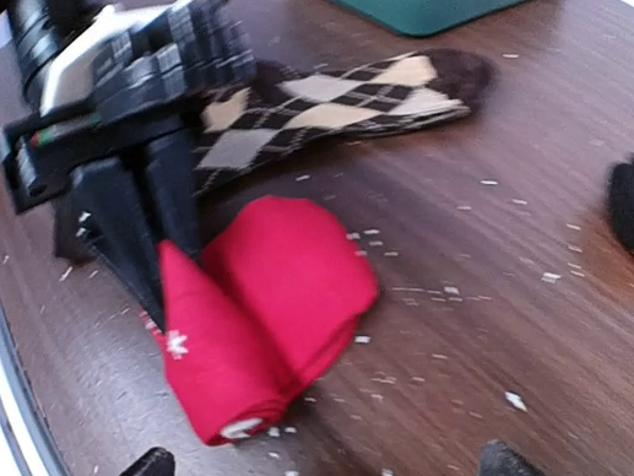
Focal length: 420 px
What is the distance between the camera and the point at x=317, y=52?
31.6 cm
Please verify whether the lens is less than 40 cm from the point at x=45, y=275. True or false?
true
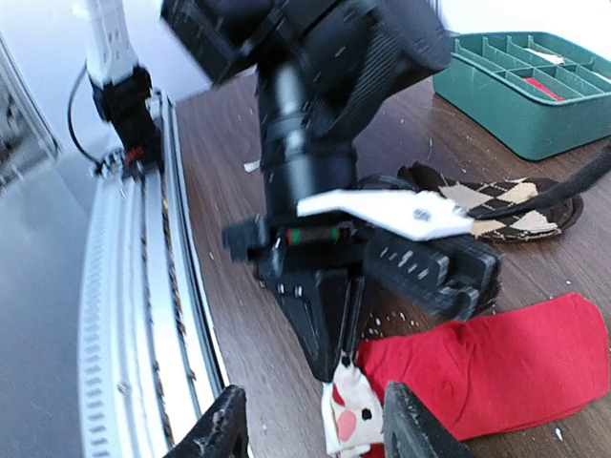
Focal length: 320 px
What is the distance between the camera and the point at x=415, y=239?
11.1 cm
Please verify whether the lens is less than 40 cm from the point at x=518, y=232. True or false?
true
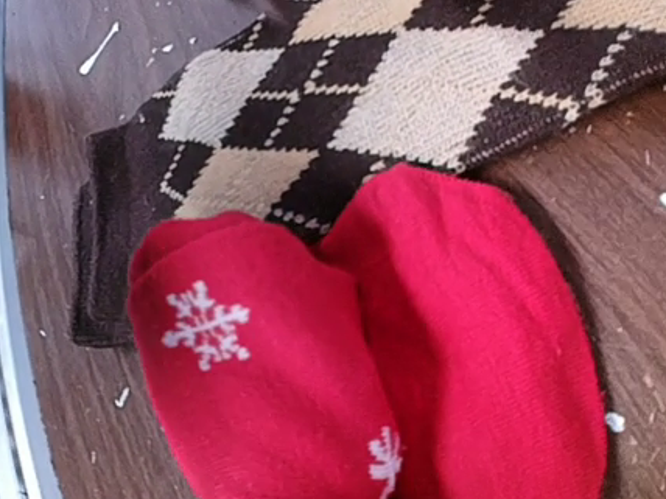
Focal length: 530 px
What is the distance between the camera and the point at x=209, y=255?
8.0 cm
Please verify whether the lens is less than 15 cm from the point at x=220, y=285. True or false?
true
